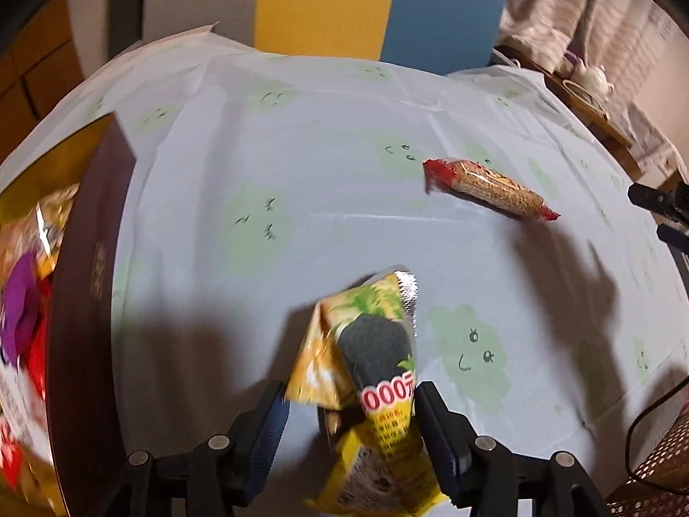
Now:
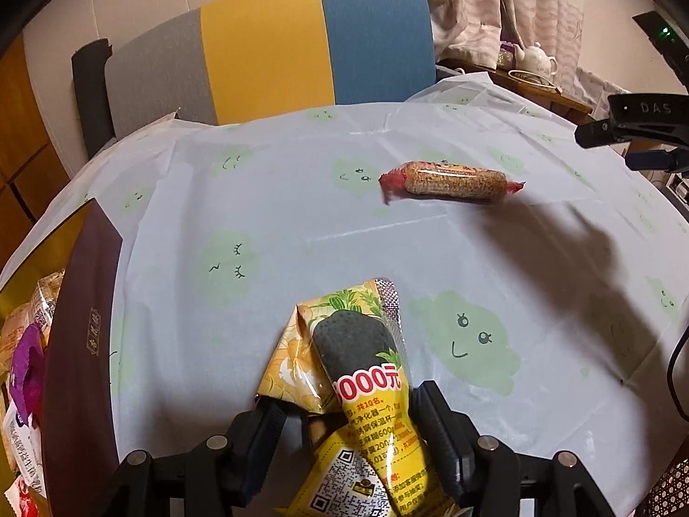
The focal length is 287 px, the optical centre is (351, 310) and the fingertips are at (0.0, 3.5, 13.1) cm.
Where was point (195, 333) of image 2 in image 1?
[216, 291]
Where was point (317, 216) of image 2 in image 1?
[358, 188]
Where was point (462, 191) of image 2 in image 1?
[500, 203]
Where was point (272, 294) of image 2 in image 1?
[302, 267]
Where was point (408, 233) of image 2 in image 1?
[442, 232]
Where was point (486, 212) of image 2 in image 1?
[514, 228]
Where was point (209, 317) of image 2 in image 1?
[232, 277]
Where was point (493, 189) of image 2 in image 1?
[529, 210]
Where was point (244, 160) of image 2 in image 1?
[285, 101]
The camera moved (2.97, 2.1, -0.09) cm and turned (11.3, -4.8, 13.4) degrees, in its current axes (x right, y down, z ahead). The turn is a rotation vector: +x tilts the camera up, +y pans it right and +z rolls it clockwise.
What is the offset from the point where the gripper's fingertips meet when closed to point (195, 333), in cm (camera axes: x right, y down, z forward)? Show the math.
Same point in image 1: (216, 291)
Lens distortion: too large to triangulate
Depth by eye ≈ 14.7 cm
Right of the camera ≈ -8.9 cm
Down from the camera ≈ 1.3 cm
From the fingertips = (right, down, depth) - fingertips = (-8.9, 1.3, 14.7) - (0.0, 3.5, 13.1) = (-8.9, -2.2, 1.6) cm
Is that point where the fingertips would close? no
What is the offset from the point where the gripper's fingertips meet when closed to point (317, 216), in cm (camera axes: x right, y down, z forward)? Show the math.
Same point in image 1: (358, 188)
Lens distortion: small
Without the rotation = (358, 188) rotated by (-11.3, 4.8, -13.4) degrees = (360, 249)
Disparity in x = 360 - 317 = 43 px
Pixels from centre = 360 - 351 = 9 px
Depth = (focal length * move right - pixels from centre * move ahead) / disparity = (287 * 2.97 - 9 * (-0.09)) / 43 = (852.39 - (-0.81)) / 43 = 853.2 / 43 = 19.8 cm
Right of the camera ≈ -2.4 cm
Down from the camera ≈ -6.8 cm
From the fingertips = (right, down, depth) - fingertips = (-2.4, -6.8, 19.8) - (0.0, 3.5, 13.1) = (-2.4, -10.3, 6.7) cm
Is that point where the fingertips would close? no
